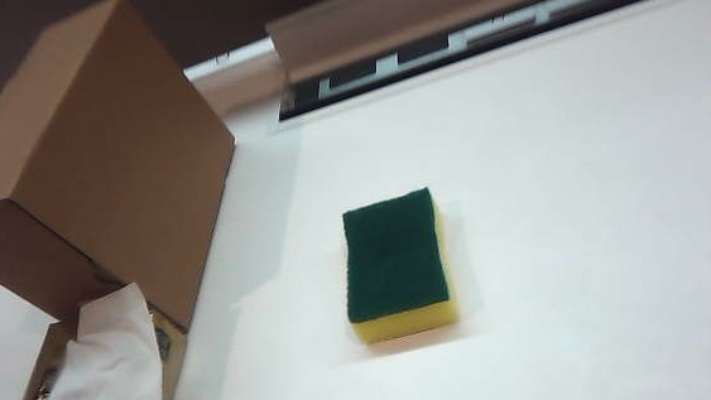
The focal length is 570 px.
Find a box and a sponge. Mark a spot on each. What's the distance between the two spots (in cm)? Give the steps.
Box: pixel (83, 193), depth ≈ 39.8 cm
Sponge: pixel (398, 289), depth ≈ 38.1 cm
Difference across the image ≈ 22.5 cm
Depth difference = 39.8 - 38.1 = 1.7 cm
Total distance = sqrt(difference across the image^2 + depth difference^2) = sqrt(22.5^2 + 1.7^2) = 22.6 cm
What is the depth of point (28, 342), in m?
0.55
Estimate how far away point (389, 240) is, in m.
0.41
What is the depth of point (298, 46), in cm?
63.0
